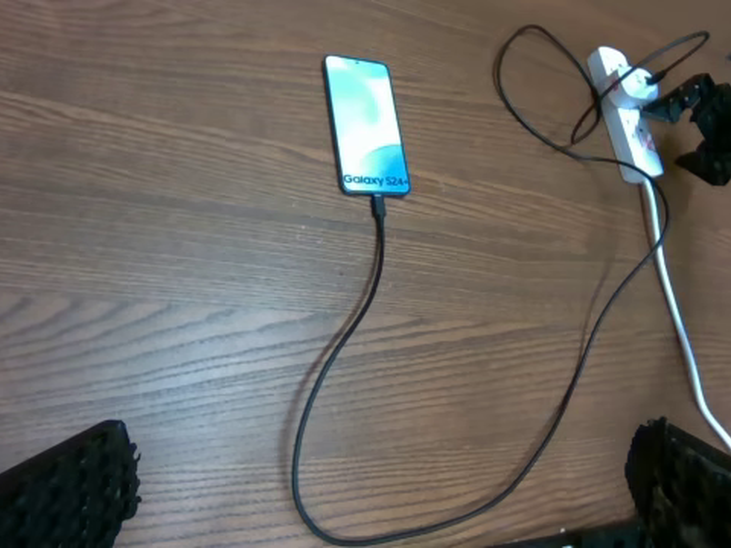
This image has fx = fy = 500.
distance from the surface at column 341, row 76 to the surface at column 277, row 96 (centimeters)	7.3
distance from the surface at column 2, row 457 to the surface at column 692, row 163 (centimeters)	83.8
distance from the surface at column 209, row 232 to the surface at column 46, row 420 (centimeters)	17.8
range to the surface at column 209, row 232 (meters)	0.416
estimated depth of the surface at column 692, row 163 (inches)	27.2
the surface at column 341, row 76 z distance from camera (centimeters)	50.9
